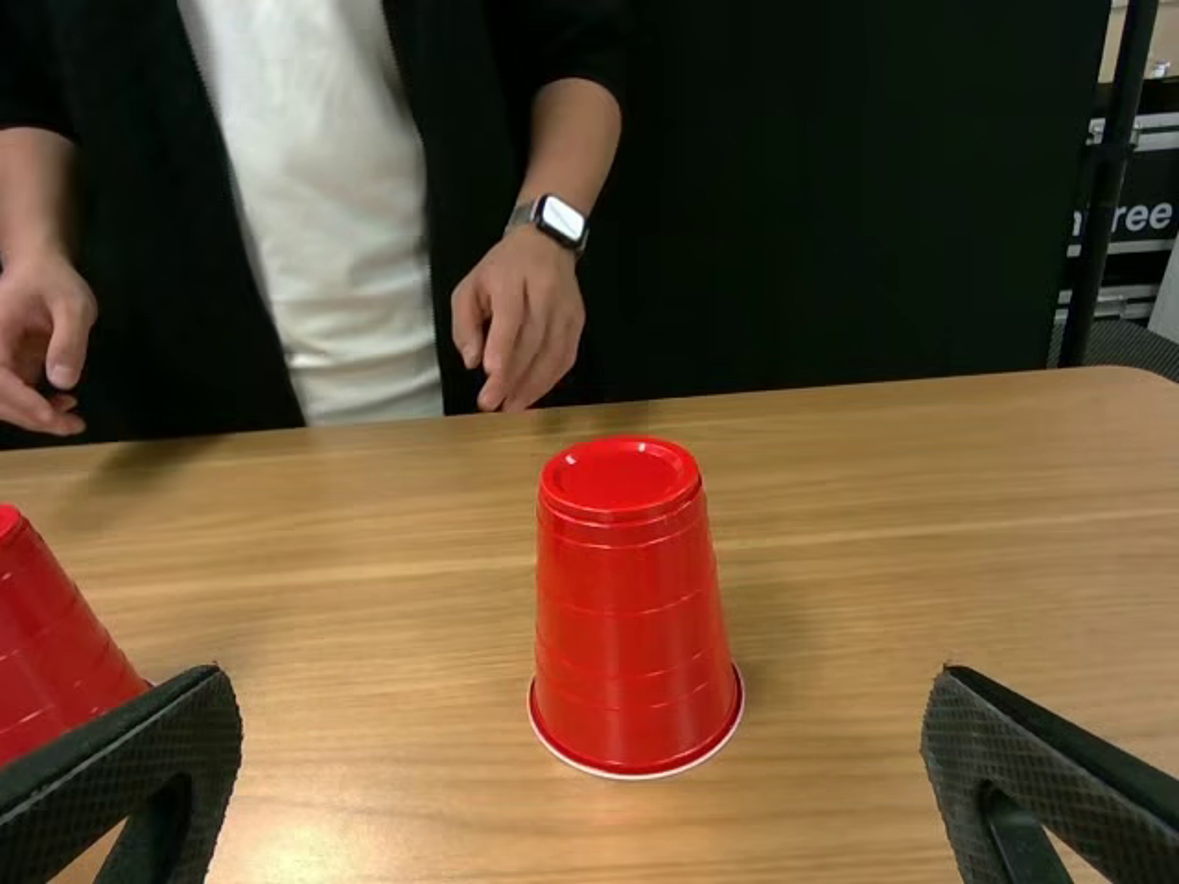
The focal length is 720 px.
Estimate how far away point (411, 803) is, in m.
0.280
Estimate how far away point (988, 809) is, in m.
0.081
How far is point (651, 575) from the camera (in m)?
0.246
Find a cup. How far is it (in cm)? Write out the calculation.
Pixel: (636, 698)
Edges: (636, 437), (636, 778)
Size in the image = 778 - 437 = 341 px
Real size ≈ 13.4 cm
Depth = focal length * real size / size in the image = 720 * 13.4 / 341 = 28.3 cm
